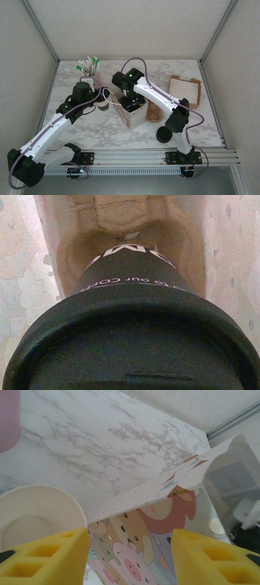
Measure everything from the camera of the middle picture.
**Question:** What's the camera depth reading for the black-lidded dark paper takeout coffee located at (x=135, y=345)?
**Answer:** roughly 3 in

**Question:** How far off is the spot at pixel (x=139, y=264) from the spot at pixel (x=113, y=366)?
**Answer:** roughly 2 in

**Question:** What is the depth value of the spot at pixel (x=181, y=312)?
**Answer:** roughly 3 in

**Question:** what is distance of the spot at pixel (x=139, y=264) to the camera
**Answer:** roughly 4 in

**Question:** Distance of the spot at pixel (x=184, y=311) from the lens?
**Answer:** roughly 3 in

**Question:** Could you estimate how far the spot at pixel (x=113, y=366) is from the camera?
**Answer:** roughly 3 in

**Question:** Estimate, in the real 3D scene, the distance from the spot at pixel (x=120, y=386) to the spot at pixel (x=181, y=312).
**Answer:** roughly 1 in

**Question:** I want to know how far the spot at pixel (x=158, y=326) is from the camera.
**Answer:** roughly 3 in

